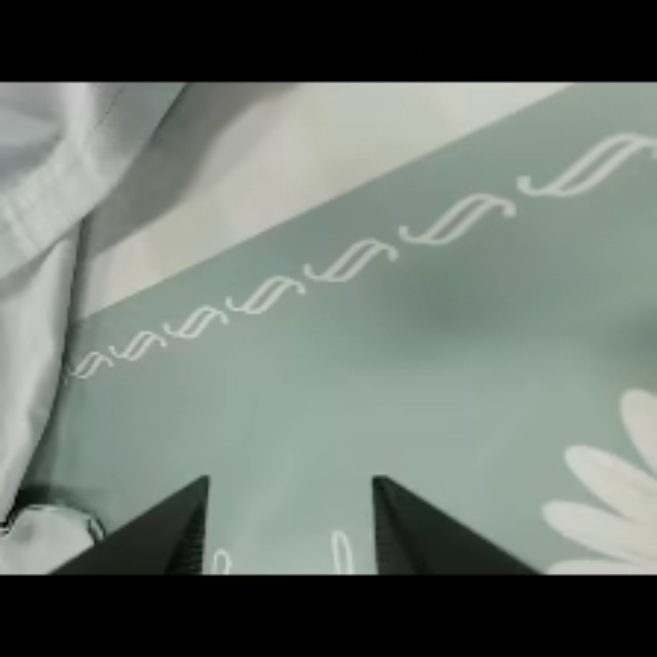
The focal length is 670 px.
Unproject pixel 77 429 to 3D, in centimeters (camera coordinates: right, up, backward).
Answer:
(-9.8, -3.1, -31.9)

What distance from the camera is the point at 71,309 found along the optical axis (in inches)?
11.48

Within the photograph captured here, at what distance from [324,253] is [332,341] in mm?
29

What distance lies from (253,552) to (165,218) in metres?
0.140

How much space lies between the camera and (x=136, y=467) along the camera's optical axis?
0.302 m

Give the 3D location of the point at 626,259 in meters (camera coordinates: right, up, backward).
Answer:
(0.083, 0.026, -0.165)

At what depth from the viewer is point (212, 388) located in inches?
10.24

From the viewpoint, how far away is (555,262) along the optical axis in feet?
0.573

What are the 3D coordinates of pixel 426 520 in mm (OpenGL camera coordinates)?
(34, -37, -160)

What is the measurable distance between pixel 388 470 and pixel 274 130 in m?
0.116

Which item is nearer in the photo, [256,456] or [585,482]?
[585,482]

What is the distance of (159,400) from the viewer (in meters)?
0.279

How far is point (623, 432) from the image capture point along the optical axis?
176mm

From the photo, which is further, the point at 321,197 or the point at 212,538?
the point at 212,538

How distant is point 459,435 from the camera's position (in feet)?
0.682

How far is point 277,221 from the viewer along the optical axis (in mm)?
219

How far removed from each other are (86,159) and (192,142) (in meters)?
0.051

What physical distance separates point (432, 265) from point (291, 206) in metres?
0.050

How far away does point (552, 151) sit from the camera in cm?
16.8

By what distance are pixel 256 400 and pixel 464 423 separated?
0.259ft
